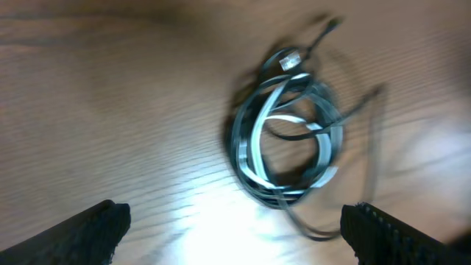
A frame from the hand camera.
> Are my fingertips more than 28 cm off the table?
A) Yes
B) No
B
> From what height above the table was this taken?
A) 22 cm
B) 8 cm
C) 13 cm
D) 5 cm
A
